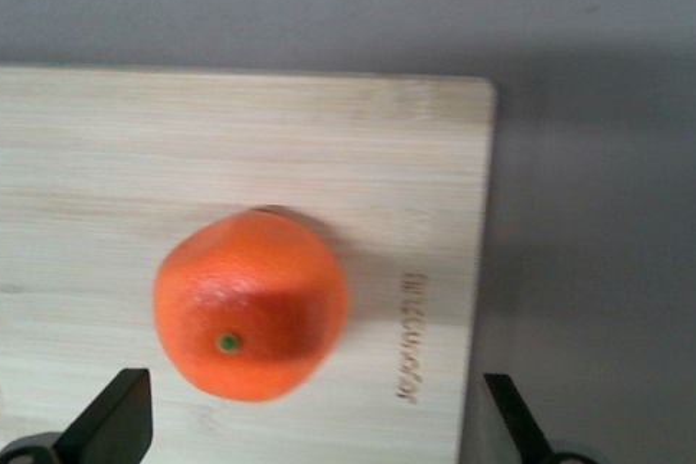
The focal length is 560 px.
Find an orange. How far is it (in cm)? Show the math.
Pixel: (250, 303)
Edges: (164, 350), (338, 263)
Apparent span = √((338 - 164)² + (350 - 263)²) = 195 px
Actual span ≈ 7.5 cm
Depth = focal length × actual span / apparent span = 560 × 7.5 / 195 = 21.5 cm
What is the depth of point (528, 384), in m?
0.275
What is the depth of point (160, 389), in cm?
28.4
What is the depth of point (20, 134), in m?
0.246
